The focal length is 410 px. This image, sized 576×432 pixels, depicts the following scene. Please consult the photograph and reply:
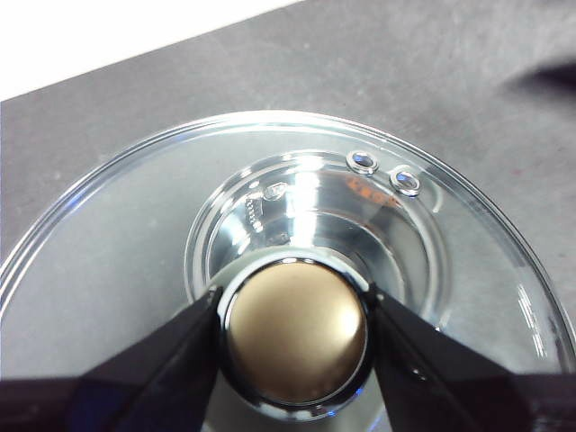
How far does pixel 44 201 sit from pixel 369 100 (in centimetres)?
51.3

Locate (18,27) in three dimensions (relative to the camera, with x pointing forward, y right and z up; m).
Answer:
(0.580, -0.393, 0.270)

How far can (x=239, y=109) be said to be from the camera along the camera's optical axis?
0.666m

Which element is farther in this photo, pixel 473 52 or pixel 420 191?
pixel 473 52

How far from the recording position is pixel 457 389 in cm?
7.2

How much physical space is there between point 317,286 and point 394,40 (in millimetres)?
761

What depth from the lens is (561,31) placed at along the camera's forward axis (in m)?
0.782

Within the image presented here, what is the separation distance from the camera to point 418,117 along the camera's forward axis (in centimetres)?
65.7

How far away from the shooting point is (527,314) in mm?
172

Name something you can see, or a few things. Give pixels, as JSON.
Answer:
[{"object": "glass lid", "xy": [116, 261]}]

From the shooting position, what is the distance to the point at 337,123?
0.654 ft

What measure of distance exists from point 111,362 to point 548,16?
1.002 metres

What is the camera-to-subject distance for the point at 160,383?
8.0cm

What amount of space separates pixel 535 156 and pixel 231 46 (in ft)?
1.783

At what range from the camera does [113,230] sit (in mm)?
467

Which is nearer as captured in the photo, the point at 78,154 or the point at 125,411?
the point at 125,411

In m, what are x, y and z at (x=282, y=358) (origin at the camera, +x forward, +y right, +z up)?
(0.105, -0.003, -0.037)

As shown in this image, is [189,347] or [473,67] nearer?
[189,347]
